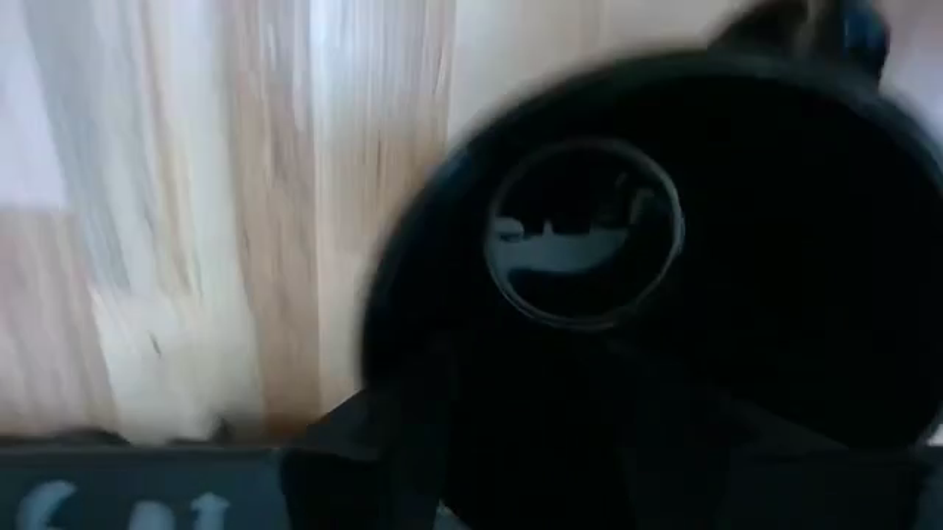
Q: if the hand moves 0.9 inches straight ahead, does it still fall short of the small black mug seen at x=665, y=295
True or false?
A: True.
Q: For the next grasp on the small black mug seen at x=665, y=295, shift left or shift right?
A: Right, judging by the image.
